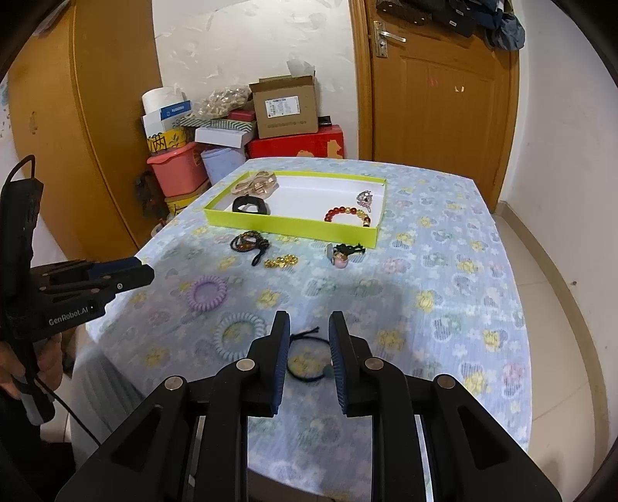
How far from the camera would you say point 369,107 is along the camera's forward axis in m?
0.88

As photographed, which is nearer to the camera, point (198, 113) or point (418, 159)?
point (198, 113)

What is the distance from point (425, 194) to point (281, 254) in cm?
29.2

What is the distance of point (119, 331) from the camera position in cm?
22.5

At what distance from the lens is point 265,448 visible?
14.0 centimetres

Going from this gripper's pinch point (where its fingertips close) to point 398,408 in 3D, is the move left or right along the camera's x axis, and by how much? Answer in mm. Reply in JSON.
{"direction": "right", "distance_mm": 24}

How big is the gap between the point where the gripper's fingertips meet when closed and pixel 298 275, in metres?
0.15

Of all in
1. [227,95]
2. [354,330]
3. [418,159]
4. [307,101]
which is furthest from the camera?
[418,159]

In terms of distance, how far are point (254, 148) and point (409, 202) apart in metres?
0.74

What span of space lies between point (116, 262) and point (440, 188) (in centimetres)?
52.8

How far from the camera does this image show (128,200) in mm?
738

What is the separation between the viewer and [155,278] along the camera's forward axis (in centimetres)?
29.6

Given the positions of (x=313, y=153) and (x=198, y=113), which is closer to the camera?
(x=198, y=113)

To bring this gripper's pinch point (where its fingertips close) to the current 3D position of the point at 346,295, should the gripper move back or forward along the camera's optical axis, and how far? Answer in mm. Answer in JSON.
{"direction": "forward", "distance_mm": 119}

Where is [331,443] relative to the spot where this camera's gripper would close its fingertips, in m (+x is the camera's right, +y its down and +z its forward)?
(0.017, 0.105, 0.011)

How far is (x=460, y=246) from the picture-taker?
283 mm

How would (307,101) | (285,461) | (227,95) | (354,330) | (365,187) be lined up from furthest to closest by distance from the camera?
(307,101) > (227,95) > (365,187) > (354,330) > (285,461)

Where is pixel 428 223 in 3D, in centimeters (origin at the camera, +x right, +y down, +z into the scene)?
(18.5, -5.3, 32.7)

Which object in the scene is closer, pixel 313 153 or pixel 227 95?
pixel 227 95

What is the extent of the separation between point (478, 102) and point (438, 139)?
13.15 inches

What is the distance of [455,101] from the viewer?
771 millimetres

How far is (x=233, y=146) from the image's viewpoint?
799 millimetres

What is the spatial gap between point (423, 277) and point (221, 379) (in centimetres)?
25.0

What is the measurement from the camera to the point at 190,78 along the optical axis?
2.590 feet

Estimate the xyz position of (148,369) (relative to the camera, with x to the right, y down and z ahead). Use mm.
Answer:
(-169, 117, 190)

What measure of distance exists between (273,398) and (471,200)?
0.47 m

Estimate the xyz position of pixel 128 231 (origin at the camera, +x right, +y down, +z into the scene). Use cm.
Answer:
(-72.6, -11.1, 75.9)
